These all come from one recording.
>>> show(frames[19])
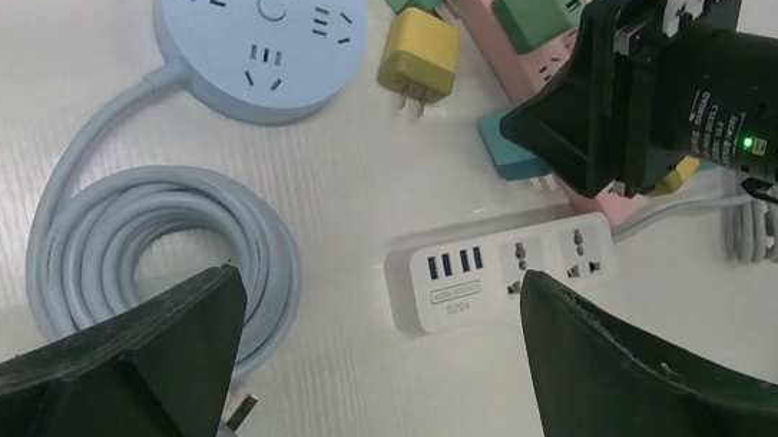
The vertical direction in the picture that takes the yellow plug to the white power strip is down.
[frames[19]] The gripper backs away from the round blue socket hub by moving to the right.
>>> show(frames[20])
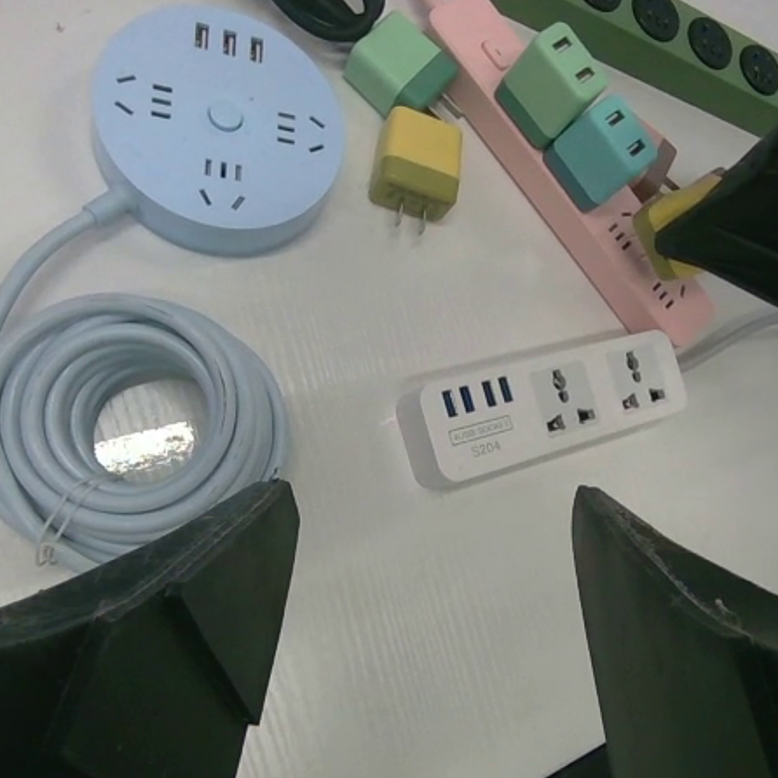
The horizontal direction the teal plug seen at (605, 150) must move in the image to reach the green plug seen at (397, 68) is left.
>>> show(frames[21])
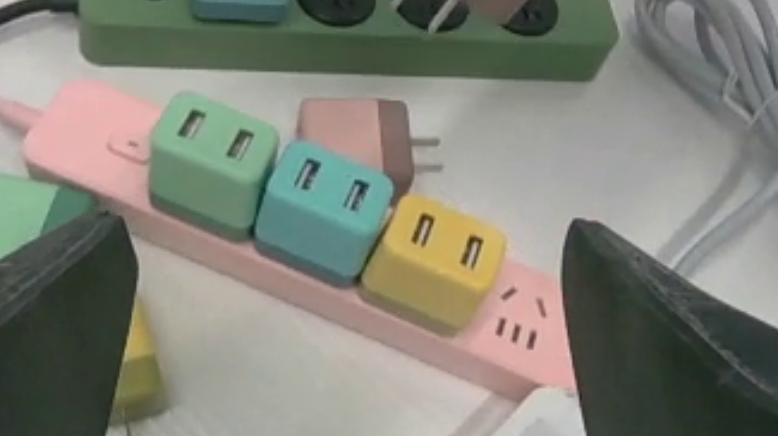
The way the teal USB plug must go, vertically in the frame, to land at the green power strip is up.
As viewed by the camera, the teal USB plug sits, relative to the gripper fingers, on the left.
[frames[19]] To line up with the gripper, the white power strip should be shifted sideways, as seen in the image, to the left.
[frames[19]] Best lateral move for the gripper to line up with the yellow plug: right.
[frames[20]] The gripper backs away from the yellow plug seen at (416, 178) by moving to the right.
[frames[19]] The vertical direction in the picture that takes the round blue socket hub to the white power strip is down.
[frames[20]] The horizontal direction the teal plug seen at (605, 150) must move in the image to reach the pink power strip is left.
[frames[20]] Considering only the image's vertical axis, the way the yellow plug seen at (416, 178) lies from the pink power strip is down.
